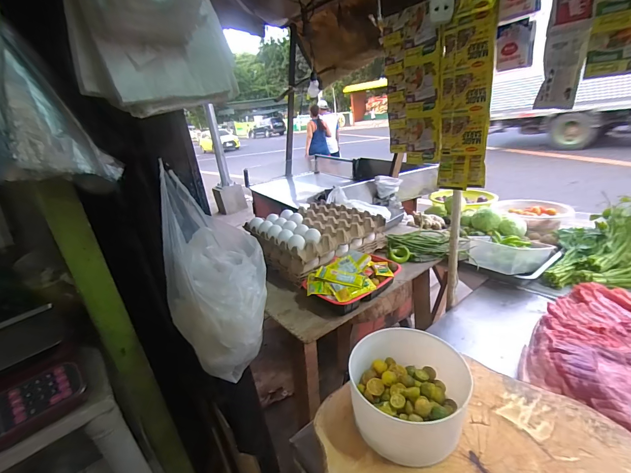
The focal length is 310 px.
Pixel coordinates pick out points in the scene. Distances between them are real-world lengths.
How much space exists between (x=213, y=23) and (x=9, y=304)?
0.970 meters

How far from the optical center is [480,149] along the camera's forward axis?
0.639 meters

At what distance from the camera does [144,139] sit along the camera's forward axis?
2.187 ft

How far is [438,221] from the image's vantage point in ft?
3.667

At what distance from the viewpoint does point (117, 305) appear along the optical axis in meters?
0.779

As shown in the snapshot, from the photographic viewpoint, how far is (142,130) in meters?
0.660

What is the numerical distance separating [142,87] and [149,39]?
83 mm

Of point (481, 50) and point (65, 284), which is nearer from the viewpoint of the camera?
point (481, 50)

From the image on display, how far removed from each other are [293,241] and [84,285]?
0.500 m

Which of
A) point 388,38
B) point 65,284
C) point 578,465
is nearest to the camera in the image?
point 578,465

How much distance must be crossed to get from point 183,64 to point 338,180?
1.723 metres

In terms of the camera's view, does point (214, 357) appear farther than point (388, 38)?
No

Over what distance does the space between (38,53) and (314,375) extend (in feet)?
3.080

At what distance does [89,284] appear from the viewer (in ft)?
2.429

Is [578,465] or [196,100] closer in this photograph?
[578,465]

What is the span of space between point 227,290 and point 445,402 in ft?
1.361

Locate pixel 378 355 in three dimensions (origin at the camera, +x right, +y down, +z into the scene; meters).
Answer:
(0.109, 0.207, 0.547)

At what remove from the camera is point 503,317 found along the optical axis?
80.5 cm

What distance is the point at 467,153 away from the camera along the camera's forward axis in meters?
0.663

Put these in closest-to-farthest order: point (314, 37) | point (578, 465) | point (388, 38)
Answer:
1. point (578, 465)
2. point (388, 38)
3. point (314, 37)

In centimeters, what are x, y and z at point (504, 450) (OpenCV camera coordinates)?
(25.8, 29.2, 42.8)

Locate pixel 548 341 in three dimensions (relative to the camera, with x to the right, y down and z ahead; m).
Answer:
(0.477, 0.216, 0.642)

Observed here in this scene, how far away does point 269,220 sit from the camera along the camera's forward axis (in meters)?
0.882
